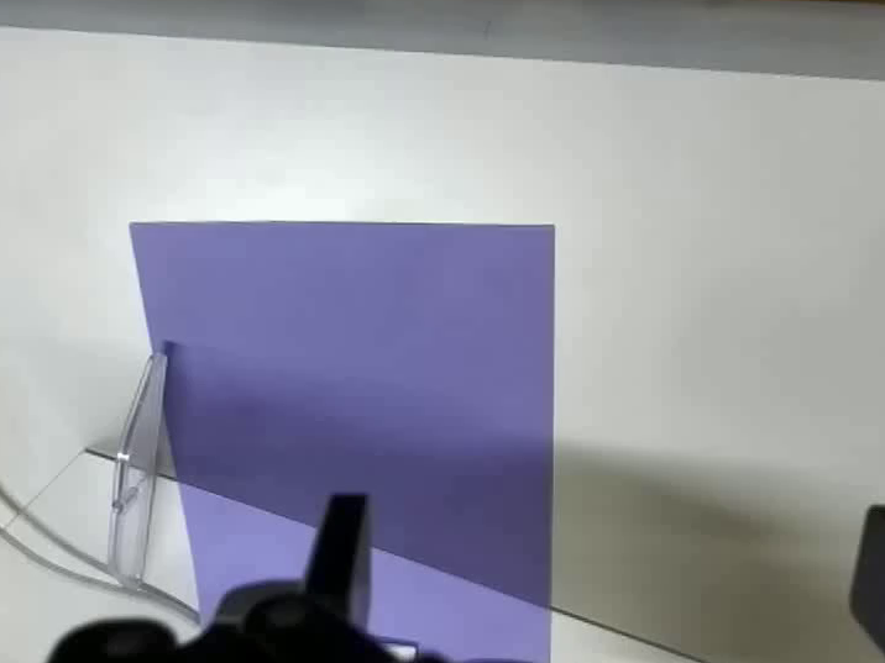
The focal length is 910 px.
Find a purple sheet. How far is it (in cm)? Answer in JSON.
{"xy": [371, 298], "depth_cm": 55.1}
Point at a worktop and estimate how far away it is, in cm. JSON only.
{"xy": [828, 264], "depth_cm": 50.3}
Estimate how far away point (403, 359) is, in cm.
56.6
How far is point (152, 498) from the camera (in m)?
0.640
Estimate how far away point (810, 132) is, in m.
0.476
